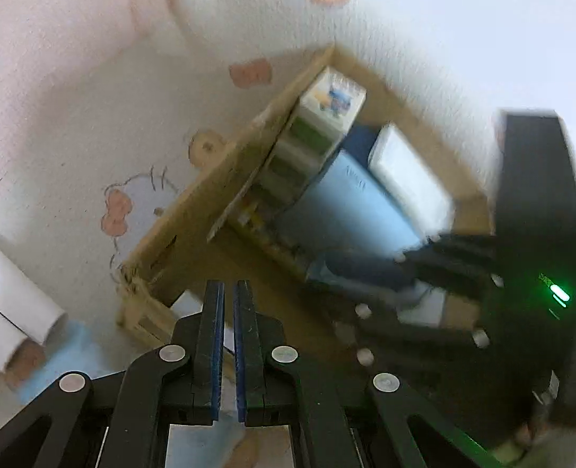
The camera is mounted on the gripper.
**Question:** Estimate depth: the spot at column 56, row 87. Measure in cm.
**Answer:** 27.6 cm

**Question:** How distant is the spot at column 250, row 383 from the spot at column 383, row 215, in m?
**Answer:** 0.244 m

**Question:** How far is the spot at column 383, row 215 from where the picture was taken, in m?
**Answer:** 0.293 m

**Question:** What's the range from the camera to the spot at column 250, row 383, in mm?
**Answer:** 76 mm

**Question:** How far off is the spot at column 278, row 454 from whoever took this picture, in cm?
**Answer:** 29.7 cm

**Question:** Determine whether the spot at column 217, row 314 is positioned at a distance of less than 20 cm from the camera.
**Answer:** yep

